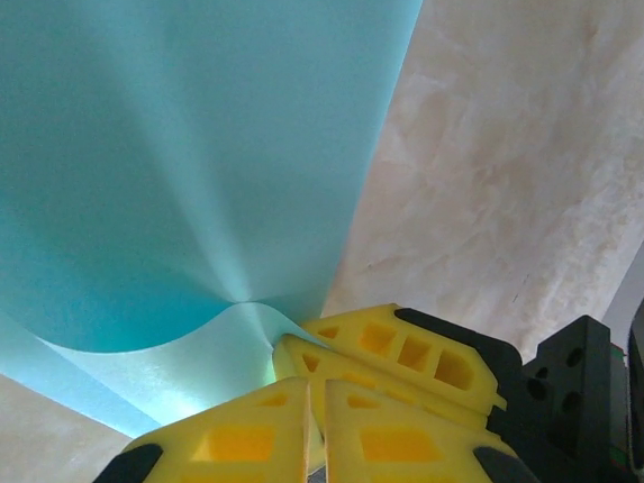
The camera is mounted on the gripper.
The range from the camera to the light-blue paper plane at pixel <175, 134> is 9.3 centimeters.
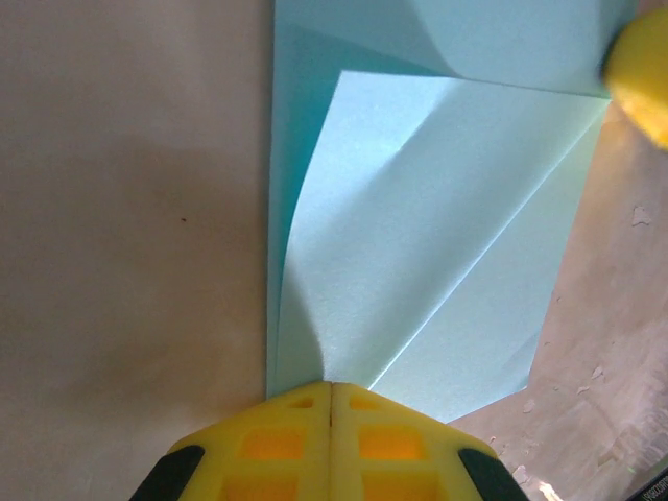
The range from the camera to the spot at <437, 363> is 11.2 centimeters.
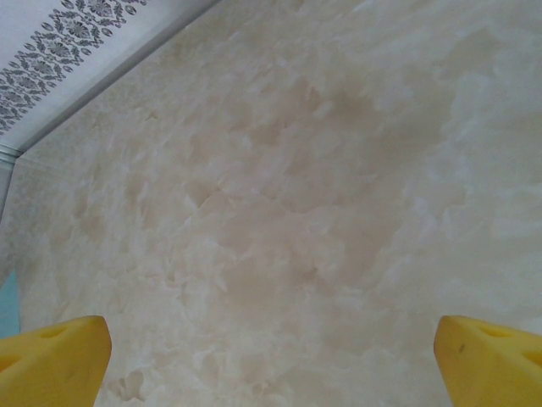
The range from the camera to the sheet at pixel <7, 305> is 55.2 centimeters.
